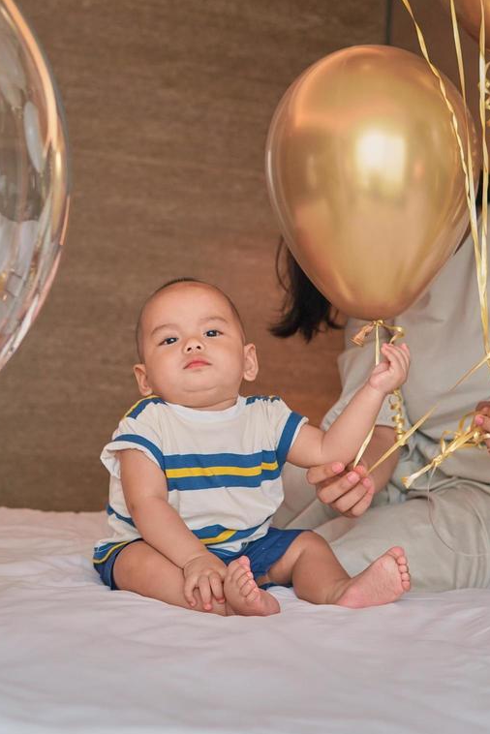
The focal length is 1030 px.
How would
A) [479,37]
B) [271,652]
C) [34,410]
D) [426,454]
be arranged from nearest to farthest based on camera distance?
[271,652]
[479,37]
[426,454]
[34,410]

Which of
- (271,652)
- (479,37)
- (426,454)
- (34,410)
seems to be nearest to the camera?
(271,652)

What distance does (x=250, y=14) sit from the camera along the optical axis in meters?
3.71

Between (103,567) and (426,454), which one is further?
(426,454)

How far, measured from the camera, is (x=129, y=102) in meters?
3.61

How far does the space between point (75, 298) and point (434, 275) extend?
7.85 feet

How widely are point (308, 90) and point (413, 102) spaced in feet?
0.44

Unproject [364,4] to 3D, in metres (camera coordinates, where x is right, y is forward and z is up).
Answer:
(0.45, 3.85, 1.37)

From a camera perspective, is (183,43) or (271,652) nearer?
(271,652)

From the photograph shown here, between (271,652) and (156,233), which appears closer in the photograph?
(271,652)

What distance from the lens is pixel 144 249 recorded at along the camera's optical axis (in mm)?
3611

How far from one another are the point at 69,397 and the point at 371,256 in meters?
2.45

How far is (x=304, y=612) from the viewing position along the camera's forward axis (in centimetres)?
121

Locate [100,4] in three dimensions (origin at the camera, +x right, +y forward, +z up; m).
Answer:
(-0.50, 3.56, 1.26)

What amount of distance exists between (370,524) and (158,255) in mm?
2145

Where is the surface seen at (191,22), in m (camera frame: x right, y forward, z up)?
(-0.19, 3.64, 1.23)

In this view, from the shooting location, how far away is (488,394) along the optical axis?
1788 mm

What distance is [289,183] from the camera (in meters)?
1.29

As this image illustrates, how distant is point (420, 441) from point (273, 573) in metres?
0.47

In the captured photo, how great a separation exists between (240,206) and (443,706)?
295cm

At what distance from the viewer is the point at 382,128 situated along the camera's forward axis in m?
1.22

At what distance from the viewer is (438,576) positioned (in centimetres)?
156

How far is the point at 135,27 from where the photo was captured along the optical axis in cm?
359
